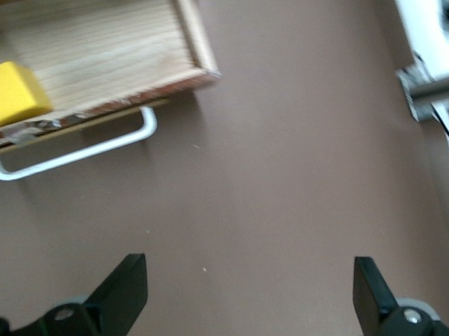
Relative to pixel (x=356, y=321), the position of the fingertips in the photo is higher.
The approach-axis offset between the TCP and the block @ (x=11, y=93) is 0.19 meters.
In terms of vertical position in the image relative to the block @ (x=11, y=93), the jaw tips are further down.
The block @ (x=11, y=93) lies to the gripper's left.
